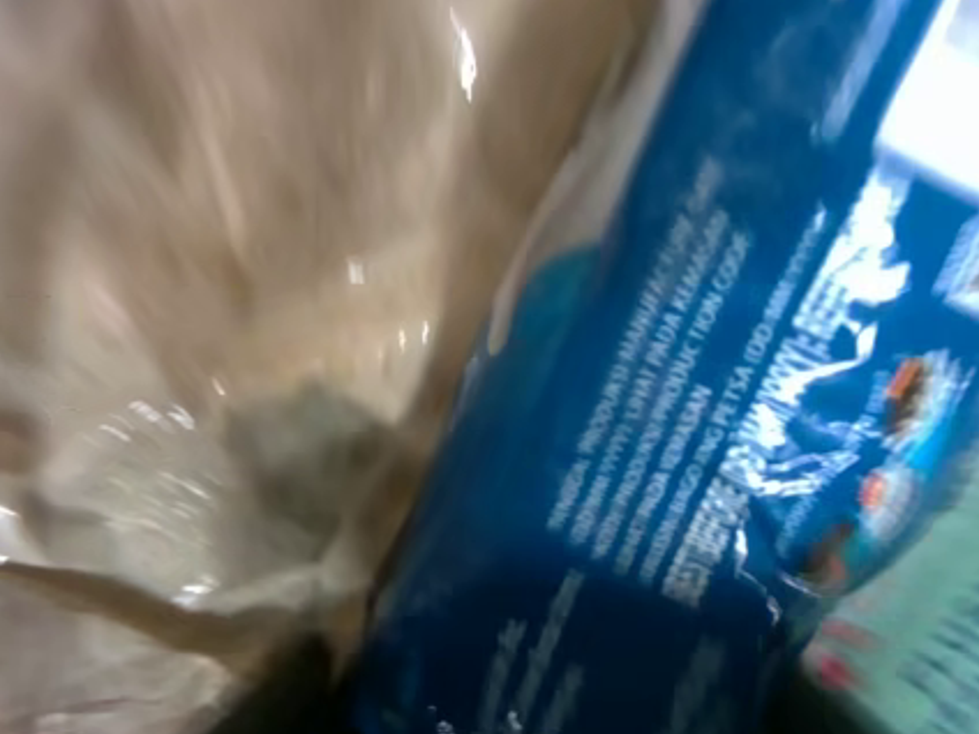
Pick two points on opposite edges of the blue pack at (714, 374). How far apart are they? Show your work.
Physical size ≈ 4.1 cm
Edges: (535, 273), (938, 500)
Size in pixels = sqrt((938 - 535)^2 + (500 - 273)^2) = 463 px
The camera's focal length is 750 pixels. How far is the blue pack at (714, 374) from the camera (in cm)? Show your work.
Depth = focal length * physical size / size in pixels = 750 * 4.1 / 463 = 6.6 cm
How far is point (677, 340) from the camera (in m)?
0.060
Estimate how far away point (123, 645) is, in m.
0.087
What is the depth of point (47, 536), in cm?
8.1
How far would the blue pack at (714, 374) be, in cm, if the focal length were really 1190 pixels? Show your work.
Depth = focal length * physical size / size in pixels = 1190 * 4.1 / 463 = 10.5 cm
